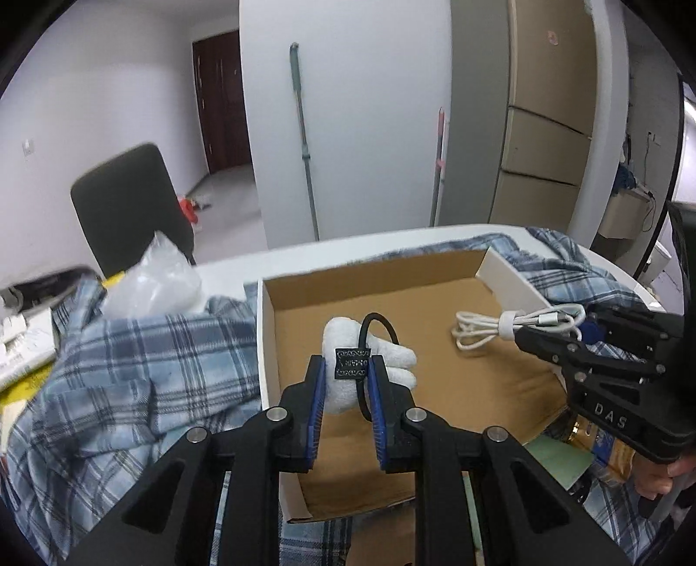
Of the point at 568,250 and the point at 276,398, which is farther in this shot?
the point at 568,250

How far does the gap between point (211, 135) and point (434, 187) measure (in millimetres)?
3444

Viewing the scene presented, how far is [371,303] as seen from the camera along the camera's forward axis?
0.815ft

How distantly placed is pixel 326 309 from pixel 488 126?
38.99 inches

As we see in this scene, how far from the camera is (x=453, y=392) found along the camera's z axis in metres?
0.18

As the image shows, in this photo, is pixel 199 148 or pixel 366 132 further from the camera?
pixel 199 148

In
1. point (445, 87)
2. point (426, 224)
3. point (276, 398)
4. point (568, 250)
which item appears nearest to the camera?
point (276, 398)

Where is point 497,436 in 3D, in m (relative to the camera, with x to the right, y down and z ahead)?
(0.046, 0.043, 0.064)

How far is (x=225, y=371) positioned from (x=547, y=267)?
1.175 feet

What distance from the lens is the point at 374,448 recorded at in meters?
0.15

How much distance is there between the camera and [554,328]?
0.15 metres

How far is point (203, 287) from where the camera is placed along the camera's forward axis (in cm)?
28.5

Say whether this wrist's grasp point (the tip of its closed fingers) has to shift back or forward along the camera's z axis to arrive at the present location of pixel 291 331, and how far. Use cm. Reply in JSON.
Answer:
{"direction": "forward", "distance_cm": 9.2}

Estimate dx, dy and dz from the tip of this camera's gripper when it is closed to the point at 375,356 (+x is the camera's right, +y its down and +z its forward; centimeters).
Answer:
(1.3, -0.7, -1.5)

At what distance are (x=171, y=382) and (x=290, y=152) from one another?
45.33 inches

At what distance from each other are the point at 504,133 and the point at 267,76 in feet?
3.15

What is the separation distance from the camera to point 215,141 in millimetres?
2954

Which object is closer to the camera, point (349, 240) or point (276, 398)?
point (276, 398)

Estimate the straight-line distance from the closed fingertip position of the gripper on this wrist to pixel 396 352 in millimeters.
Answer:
25

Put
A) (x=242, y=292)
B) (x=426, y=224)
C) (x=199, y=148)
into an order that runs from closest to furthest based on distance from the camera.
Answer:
(x=242, y=292) < (x=426, y=224) < (x=199, y=148)

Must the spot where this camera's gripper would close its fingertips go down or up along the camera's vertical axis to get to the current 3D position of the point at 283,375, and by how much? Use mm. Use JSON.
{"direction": "down", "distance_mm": 26}

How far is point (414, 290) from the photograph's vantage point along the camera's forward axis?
0.859 feet

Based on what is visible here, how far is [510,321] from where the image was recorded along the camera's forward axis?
0.547 feet

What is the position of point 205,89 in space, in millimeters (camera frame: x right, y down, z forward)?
(-1908, -2746, 2397)

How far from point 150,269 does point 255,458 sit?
26.4 cm

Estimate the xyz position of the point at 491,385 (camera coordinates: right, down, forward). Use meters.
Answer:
(0.114, 0.073, 0.181)

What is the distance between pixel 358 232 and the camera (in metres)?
1.39
